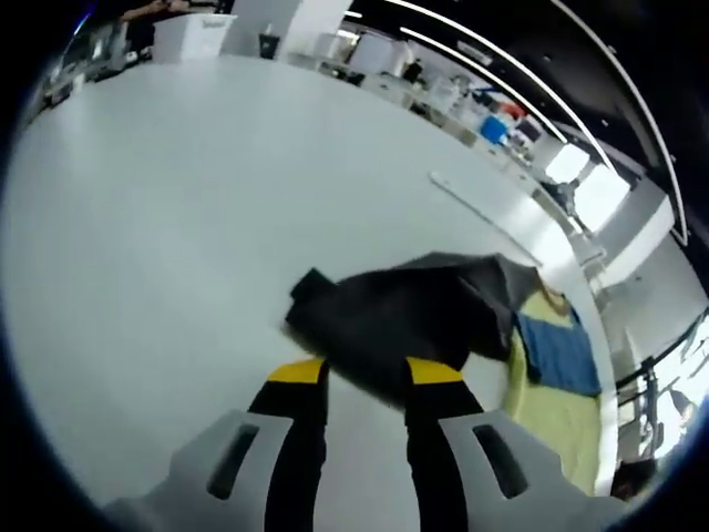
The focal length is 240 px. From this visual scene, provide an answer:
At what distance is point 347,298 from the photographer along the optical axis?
14.0 centimetres

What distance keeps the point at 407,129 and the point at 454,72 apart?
6507mm

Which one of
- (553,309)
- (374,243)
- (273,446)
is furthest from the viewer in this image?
(553,309)

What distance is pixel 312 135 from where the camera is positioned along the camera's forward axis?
294mm

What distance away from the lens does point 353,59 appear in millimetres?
1550

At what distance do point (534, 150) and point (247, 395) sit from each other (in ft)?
23.016

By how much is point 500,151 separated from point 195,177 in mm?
2311

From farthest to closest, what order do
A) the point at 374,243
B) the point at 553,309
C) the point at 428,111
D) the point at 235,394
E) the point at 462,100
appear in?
1. the point at 428,111
2. the point at 462,100
3. the point at 553,309
4. the point at 374,243
5. the point at 235,394

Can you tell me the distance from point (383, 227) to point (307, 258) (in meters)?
0.087

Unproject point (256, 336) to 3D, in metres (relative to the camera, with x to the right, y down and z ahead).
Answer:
(-0.059, 0.042, 0.116)

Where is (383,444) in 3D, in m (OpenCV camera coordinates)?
(0.011, 0.103, 0.102)

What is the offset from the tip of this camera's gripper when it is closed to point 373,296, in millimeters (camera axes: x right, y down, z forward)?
(9, -28, 24)

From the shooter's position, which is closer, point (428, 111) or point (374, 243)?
point (374, 243)

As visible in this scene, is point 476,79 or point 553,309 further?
point 476,79

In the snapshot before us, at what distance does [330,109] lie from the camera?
1.346 feet

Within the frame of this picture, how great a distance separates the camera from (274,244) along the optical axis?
0.159 metres

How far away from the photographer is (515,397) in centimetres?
14.8

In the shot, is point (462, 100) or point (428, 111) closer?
point (462, 100)

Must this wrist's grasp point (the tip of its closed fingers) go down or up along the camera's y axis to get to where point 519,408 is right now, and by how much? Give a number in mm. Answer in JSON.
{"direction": "down", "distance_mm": 77}

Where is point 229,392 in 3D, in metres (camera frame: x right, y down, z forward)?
(-0.067, 0.066, 0.090)

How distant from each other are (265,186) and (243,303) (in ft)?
0.377

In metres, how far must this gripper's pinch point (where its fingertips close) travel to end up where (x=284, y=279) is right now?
0.065

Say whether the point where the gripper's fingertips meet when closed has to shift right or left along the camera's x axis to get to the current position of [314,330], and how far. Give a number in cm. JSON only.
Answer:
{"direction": "left", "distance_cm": 2.4}

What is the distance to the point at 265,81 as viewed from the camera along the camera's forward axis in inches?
17.10

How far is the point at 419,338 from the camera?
14.6 centimetres

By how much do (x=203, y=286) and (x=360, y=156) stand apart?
0.261 m

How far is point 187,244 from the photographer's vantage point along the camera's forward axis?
12.7 centimetres
